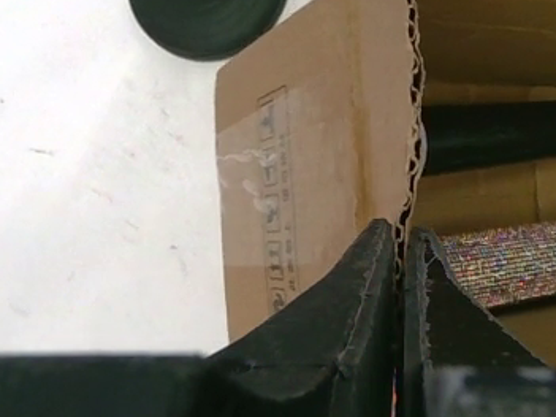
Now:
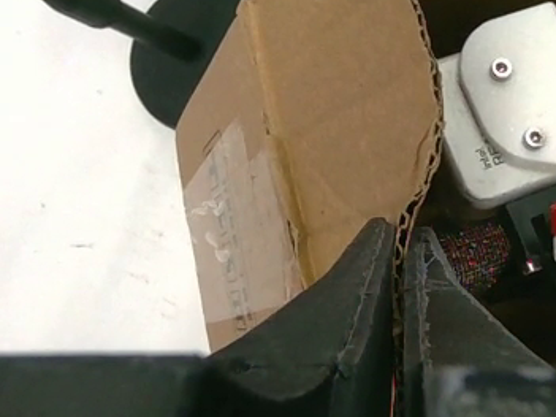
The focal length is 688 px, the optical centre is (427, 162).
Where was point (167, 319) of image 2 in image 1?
[128, 242]
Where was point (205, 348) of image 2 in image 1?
[165, 277]
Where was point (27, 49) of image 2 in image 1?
out of view
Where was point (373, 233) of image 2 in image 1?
on the gripper
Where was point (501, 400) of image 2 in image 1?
on the gripper
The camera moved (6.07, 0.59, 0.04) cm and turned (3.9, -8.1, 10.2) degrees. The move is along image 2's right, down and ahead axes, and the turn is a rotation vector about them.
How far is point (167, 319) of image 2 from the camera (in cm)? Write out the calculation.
Match in image 1: (128, 242)
Lens distortion: small
Without the rotation = (128, 242) rotated by (-3.9, 8.1, -10.2) degrees = (256, 326)
Parallax in x = 256 - 167 = 89 px
Pixels from centre = 256 - 427 = -171 px
Depth = (focal length · move right - pixels from centre · move ahead) / parallax = (688 · 6.07 - (-171) · 0.04) / 89 = (4176.16 - (-6.84)) / 89 = 4183 / 89 = 47.0 cm
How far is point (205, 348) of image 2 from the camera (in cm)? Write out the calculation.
Match in image 1: (165, 277)
Lens distortion: small
Without the rotation = (165, 277) rotated by (-3.9, 8.1, -10.2) degrees = (295, 355)
Parallax in x = 295 - 205 = 90 px
Pixels from centre = 295 - 427 = -132 px
Depth = (focal length · move right - pixels from centre · move ahead) / parallax = (688 · 6.07 - (-132) · 0.04) / 90 = (4176.16 - (-5.28)) / 90 = 4181.44 / 90 = 46.5 cm
